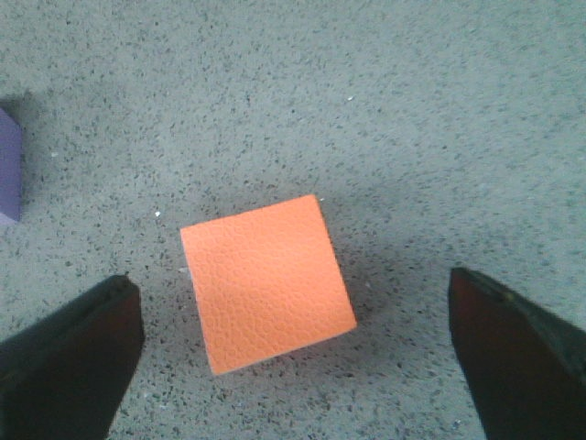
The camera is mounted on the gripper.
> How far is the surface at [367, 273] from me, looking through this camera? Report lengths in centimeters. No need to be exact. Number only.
25
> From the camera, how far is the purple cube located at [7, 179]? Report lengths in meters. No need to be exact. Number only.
0.24
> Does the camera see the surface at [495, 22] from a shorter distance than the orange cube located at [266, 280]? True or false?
false
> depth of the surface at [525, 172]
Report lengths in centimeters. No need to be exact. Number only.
27
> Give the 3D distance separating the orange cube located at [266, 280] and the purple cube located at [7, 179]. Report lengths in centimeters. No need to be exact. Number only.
15
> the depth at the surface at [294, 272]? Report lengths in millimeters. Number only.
187
